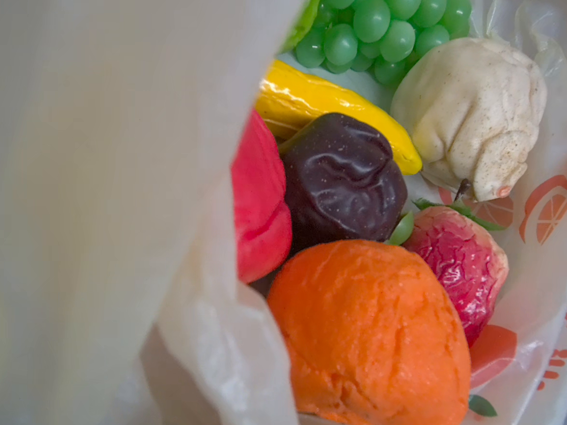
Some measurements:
Guess how far the point at column 301, row 81 is from the lens. 14.4 cm.
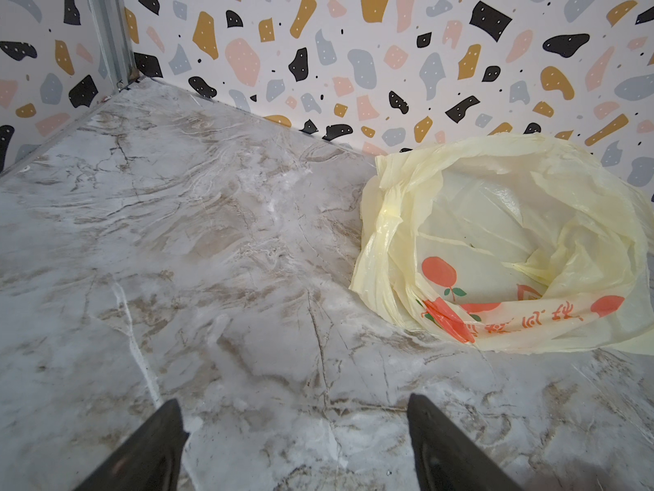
Guess how far the point at column 446, row 136 is from the lens. 50.1 cm.
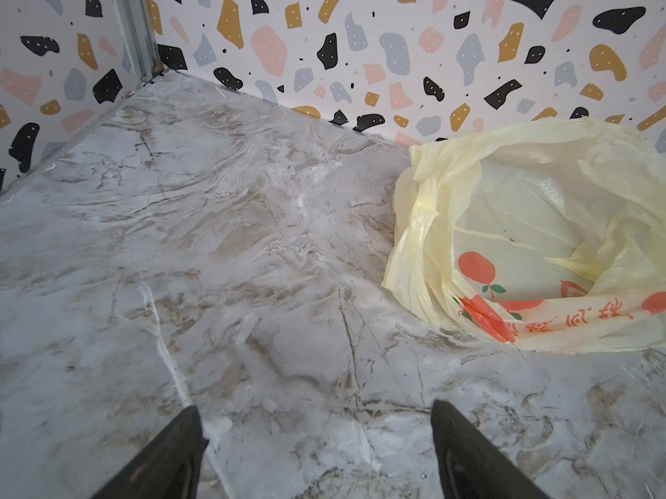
Guess how far the point at column 316, row 295 is from the lens. 26.9 cm.
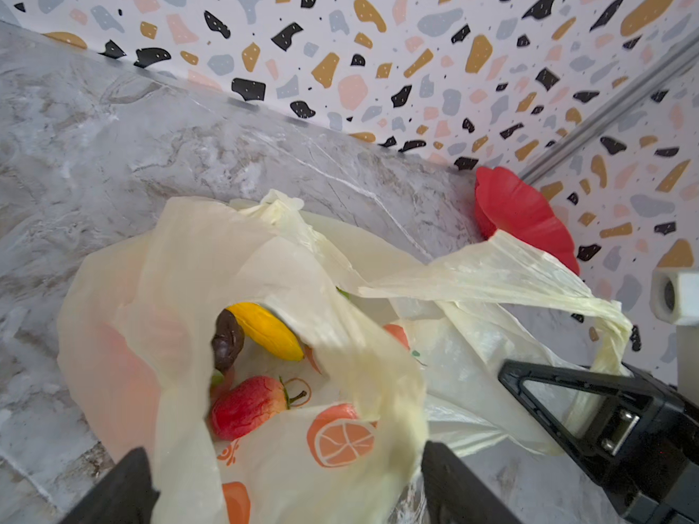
Guess how far the point at column 652, row 184 is from the lens. 74.4 cm.
